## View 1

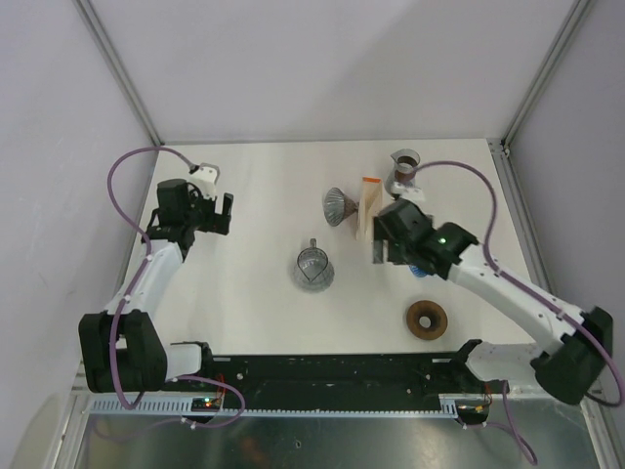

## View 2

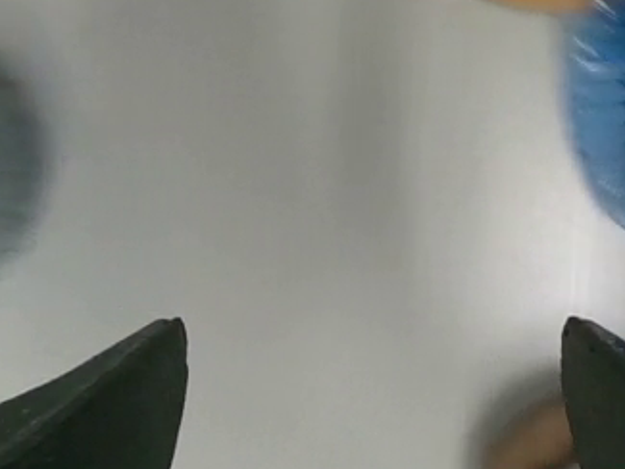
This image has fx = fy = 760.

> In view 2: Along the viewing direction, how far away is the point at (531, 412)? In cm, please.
Close to 30.4 cm.
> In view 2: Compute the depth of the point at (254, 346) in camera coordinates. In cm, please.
32.2 cm, roughly.
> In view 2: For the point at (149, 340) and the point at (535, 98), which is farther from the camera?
That would be the point at (535, 98).
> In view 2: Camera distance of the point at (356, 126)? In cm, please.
The point at (356, 126) sits about 30.0 cm away.
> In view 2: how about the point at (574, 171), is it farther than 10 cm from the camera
yes
